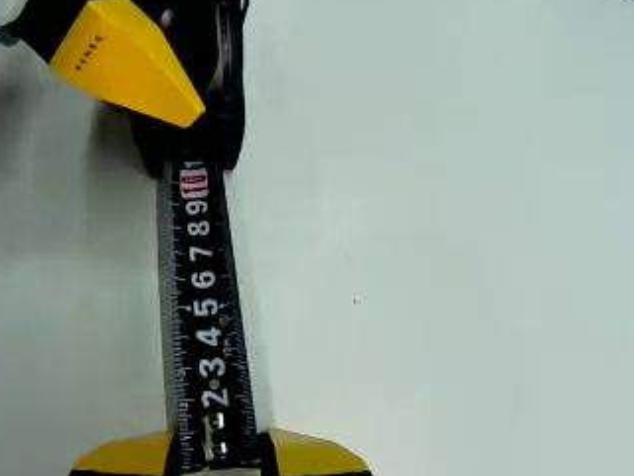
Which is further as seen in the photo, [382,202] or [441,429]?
[382,202]

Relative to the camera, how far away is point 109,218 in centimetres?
15.3

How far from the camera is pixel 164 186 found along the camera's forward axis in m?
0.148

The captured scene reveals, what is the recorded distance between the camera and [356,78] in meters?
0.221

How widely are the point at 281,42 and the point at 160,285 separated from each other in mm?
160

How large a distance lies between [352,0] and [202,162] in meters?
0.198

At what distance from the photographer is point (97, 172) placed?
0.162 m

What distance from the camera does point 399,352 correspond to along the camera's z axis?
0.151 m

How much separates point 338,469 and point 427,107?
0.625 feet

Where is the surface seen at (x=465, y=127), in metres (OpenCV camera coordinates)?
(0.085, -0.059, 0.219)

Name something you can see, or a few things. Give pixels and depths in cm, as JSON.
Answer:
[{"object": "white table", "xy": [510, 147], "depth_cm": 22.0}]

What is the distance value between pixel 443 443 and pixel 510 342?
0.052 m

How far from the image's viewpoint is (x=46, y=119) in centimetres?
17.2

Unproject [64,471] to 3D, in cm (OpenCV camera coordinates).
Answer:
(-7.8, 7.9, 10.5)

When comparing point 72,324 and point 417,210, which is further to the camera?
point 417,210

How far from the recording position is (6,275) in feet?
0.431

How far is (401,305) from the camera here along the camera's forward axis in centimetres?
16.0

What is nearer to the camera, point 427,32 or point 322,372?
point 322,372
